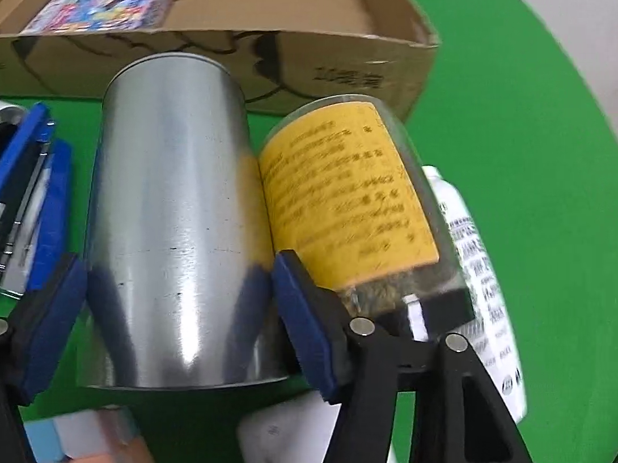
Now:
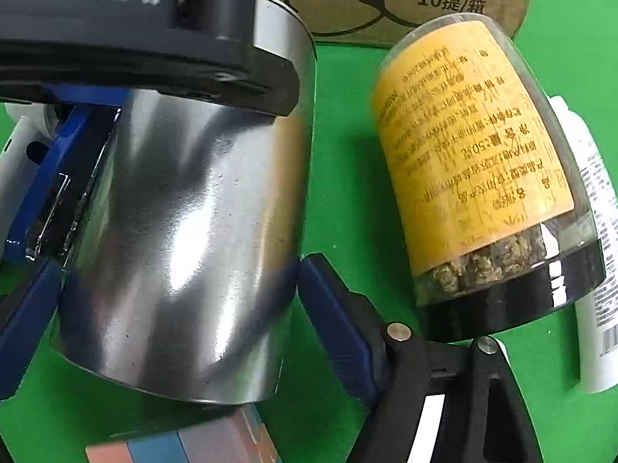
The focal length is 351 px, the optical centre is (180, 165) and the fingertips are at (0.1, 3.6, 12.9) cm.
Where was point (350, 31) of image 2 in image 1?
[251, 100]
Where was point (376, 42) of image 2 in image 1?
[272, 111]
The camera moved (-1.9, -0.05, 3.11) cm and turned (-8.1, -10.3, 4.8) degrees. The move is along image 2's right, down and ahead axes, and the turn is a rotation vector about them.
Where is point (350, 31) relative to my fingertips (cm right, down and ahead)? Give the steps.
Same point in image 1: (251, 100)
Lens distortion: too large to triangulate
Depth by eye ≈ 18.7 cm
Right of the camera ≈ 10.5 cm
Down from the camera ≈ -8.3 cm
Offset = (right, down, depth) − fingertips = (10.5, -8.3, 18.7) − (0.1, 3.6, 12.9) = (10.4, -11.9, 5.8) cm
Between the fingers? no
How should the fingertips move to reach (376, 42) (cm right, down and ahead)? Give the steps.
Same point in image 1: (272, 111)
Lens distortion: too large to triangulate
Depth by eye ≈ 18.7 cm
Right of the camera ≈ 12.3 cm
Down from the camera ≈ -7.8 cm
Offset = (right, down, depth) − fingertips = (12.3, -7.8, 18.7) − (0.1, 3.6, 12.9) = (12.2, -11.4, 5.8) cm
Between the fingers? no
